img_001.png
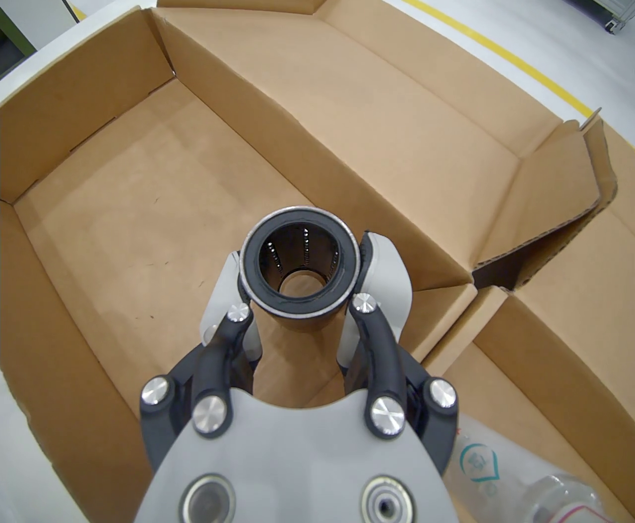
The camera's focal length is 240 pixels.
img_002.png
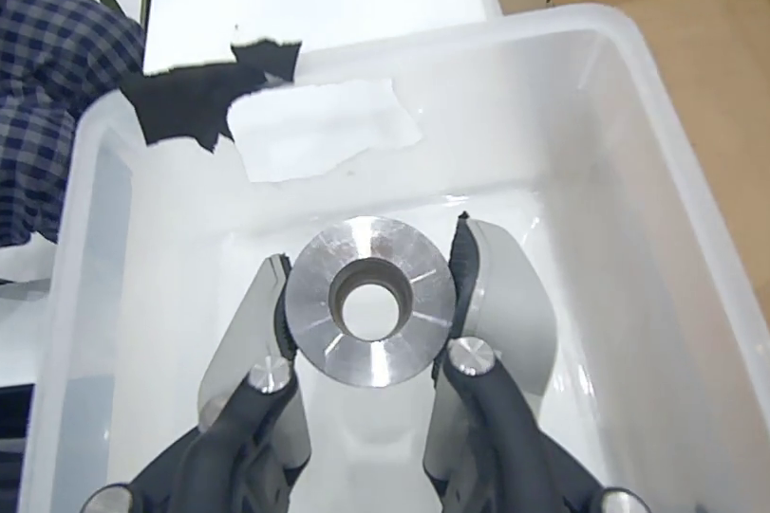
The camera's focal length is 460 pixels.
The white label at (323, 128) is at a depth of 18 cm.
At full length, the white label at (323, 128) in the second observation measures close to 7 cm.
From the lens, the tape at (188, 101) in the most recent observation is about 17 cm away.
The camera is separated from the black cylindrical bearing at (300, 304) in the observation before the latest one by 10 cm.
